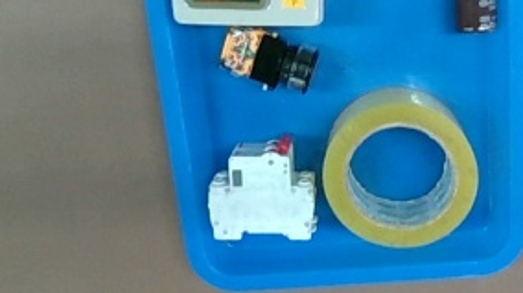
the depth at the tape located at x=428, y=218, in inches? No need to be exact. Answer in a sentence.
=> I'd say 21 inches.
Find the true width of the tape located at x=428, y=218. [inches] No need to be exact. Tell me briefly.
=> Around 4 inches, I'd say.
